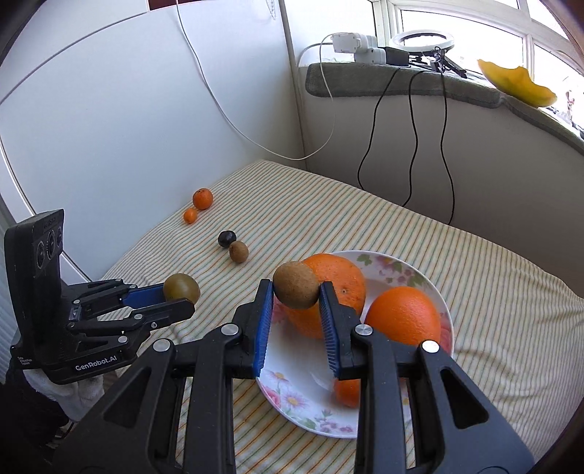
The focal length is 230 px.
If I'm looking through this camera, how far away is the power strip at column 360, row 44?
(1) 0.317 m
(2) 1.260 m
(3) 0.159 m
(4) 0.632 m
(1) 0.317 m

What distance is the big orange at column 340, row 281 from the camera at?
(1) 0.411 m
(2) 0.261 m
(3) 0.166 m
(3) 0.166 m

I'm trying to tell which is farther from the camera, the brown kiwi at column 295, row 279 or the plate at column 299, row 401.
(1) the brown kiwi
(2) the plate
(2) the plate

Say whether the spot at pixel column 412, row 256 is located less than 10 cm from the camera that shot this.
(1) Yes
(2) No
(2) No

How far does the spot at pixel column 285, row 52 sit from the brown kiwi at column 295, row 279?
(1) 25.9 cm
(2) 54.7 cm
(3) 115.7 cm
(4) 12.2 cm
(2) 54.7 cm

